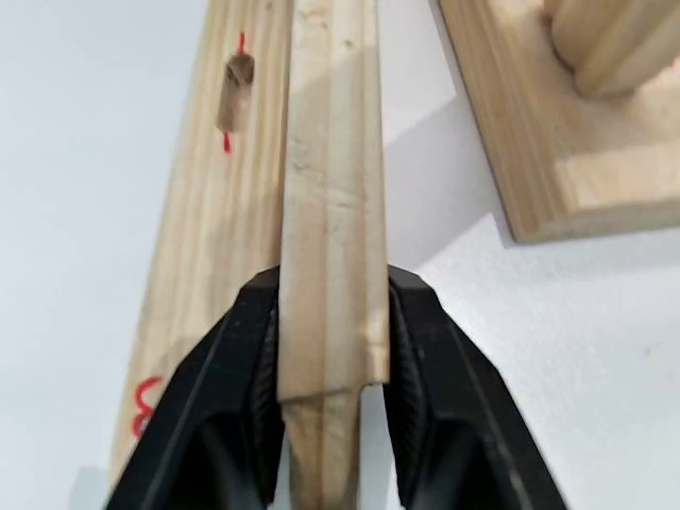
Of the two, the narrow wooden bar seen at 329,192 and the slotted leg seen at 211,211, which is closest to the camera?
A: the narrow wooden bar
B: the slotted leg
A: the narrow wooden bar
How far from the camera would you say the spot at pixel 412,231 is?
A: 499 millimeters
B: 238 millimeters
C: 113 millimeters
C: 113 millimeters
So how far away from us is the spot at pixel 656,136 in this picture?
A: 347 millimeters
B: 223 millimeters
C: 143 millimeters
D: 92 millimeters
D: 92 millimeters
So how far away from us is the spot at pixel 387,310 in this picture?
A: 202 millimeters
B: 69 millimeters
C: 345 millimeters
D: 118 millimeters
B: 69 millimeters
